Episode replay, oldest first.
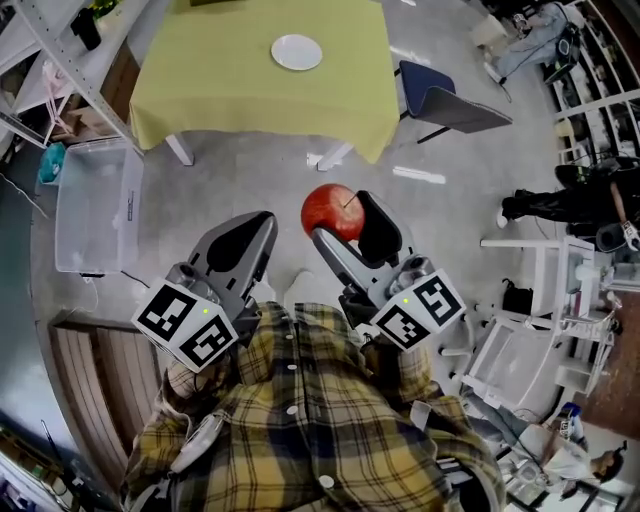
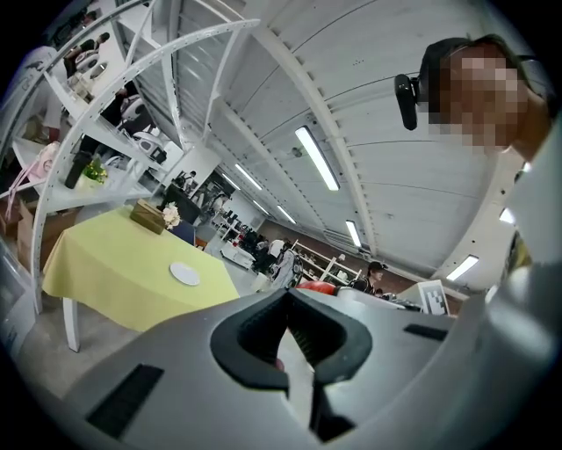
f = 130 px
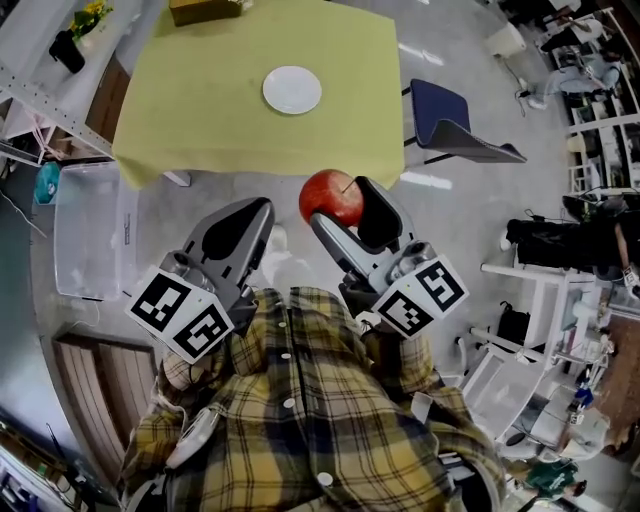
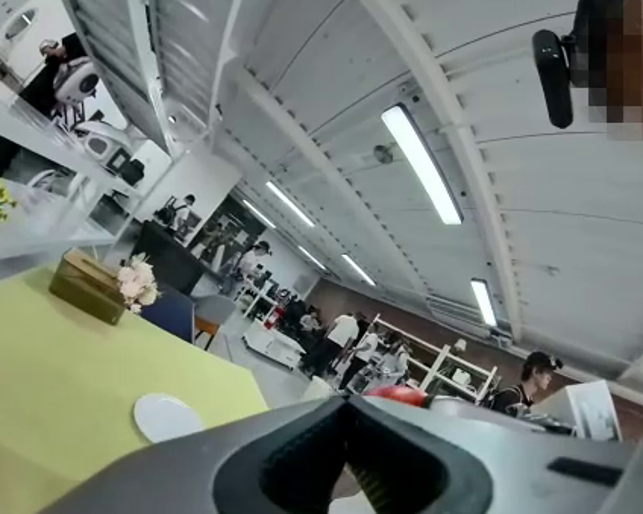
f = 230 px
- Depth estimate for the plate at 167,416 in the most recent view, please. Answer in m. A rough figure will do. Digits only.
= 0.4
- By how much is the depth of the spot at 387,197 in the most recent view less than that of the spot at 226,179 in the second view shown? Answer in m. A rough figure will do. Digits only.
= 1.9
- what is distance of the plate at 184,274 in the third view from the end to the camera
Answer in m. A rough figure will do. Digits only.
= 0.5
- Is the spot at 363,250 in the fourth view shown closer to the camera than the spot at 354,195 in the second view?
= Nope.
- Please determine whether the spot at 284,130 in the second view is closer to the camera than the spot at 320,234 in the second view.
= Yep.
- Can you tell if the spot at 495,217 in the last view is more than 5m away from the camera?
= Nope.
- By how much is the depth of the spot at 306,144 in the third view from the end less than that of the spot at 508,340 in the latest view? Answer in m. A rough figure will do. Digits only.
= 1.4
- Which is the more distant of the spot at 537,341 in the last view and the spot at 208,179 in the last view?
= spot at 208,179 in the last view
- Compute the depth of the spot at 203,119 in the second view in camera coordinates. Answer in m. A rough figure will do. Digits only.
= 1.3
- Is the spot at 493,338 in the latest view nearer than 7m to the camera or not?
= Yep.
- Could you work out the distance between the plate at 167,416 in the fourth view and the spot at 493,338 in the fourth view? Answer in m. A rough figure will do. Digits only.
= 4.9
